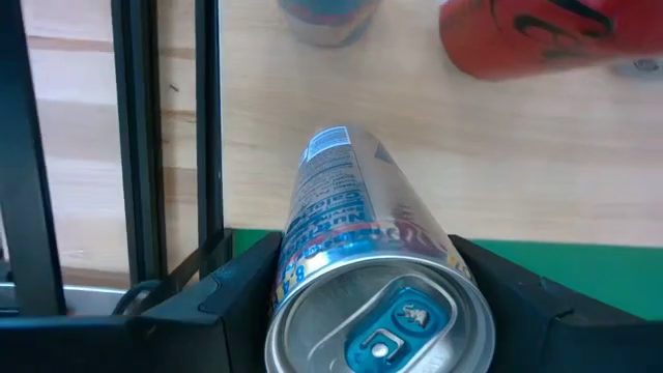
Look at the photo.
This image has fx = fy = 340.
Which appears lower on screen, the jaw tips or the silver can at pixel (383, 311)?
In the photo, the silver can at pixel (383, 311) appears lower than the jaw tips.
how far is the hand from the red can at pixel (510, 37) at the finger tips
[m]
Estimated at 0.095 m.
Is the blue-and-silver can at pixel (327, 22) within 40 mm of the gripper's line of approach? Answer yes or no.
no
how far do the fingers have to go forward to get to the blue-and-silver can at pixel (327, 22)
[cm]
11.2 cm or so.
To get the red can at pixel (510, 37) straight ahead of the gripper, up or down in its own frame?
The gripper should go up.
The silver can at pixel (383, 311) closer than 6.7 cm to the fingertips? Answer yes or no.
yes
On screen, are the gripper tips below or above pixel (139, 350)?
The gripper tips appear above pixel (139, 350) in the picture.
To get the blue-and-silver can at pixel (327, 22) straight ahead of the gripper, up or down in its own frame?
The gripper should go up.
